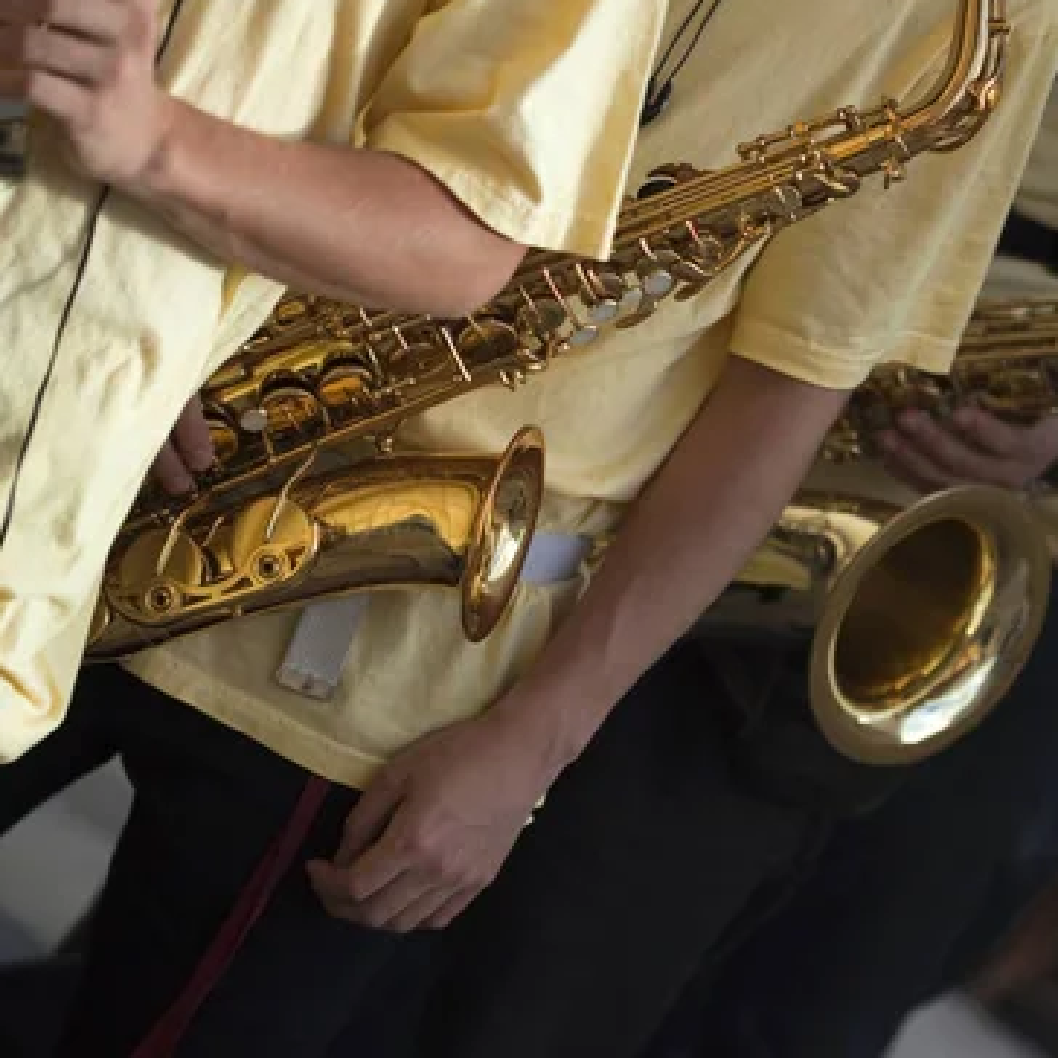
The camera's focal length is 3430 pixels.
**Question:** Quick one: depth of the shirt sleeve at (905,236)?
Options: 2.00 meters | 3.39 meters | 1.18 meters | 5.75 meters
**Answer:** 2.00 meters

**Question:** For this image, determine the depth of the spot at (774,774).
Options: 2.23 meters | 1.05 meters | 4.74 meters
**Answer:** 2.23 meters

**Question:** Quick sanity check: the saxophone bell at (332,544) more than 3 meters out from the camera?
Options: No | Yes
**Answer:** No

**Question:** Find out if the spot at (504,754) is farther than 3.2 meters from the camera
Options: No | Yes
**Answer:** No

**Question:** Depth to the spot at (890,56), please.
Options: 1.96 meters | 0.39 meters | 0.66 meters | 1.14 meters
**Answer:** 1.96 meters

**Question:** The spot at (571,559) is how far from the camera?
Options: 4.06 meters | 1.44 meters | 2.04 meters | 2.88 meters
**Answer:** 2.04 meters

